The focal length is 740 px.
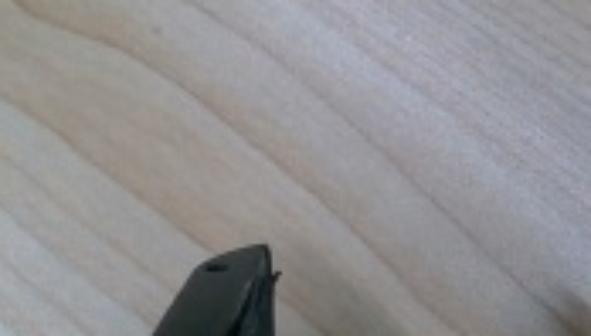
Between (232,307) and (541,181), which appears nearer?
(232,307)

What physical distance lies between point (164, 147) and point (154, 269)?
2.1cm

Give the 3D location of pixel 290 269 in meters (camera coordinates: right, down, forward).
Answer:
(-0.001, 0.016, 0.118)

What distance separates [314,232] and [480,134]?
3.2 cm

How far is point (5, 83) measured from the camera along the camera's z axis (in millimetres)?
137

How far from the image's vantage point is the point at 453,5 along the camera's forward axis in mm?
130

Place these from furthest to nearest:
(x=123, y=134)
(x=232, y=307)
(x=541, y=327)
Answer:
(x=123, y=134)
(x=541, y=327)
(x=232, y=307)

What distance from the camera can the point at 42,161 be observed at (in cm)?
13.1

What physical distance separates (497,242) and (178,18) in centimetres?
6.8

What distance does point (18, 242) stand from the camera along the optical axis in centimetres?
12.6

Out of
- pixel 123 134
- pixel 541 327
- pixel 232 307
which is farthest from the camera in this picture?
pixel 123 134

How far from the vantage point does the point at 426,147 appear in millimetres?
122

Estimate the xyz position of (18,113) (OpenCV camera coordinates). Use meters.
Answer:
(-0.047, -0.009, 0.135)

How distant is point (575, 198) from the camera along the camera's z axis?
11.5 cm

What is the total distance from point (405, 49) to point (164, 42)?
0.139 feet

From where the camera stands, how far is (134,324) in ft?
0.389

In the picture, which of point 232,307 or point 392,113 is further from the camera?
point 392,113

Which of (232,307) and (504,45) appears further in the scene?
(504,45)

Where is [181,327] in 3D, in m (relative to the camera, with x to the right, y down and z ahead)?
(-0.011, 0.016, 0.073)

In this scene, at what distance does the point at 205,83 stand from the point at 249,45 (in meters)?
0.010

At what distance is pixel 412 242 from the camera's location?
11.6 cm

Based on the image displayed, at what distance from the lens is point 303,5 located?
0.441ft

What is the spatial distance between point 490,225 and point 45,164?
75mm
